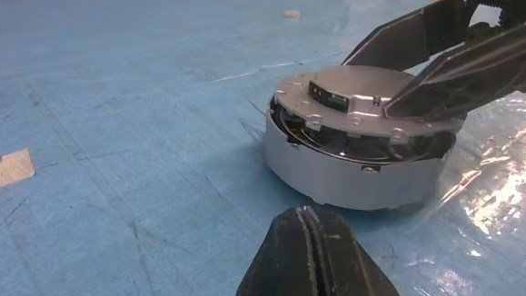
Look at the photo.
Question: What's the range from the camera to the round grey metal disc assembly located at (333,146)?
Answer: 15.0 cm

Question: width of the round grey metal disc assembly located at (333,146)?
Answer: 8.1 cm

